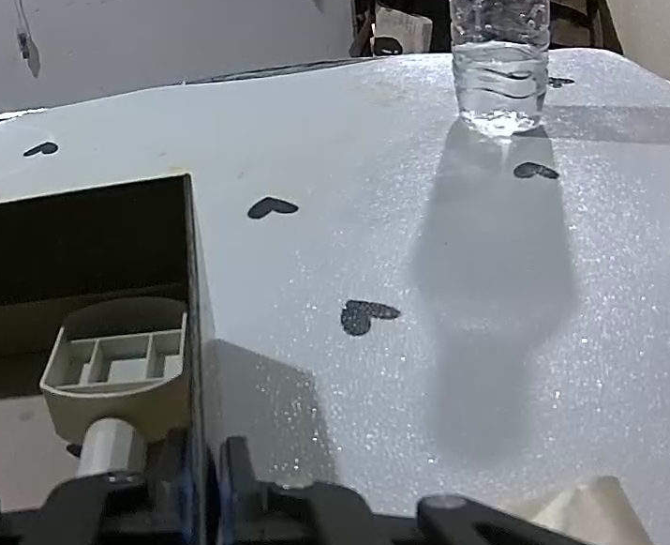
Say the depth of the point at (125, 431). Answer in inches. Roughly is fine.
Roughly 8 inches from the viewpoint.
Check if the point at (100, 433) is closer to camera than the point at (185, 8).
yes
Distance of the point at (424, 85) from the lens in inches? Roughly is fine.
Estimated at 22 inches.
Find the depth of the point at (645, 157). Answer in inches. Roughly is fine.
That's 17 inches.
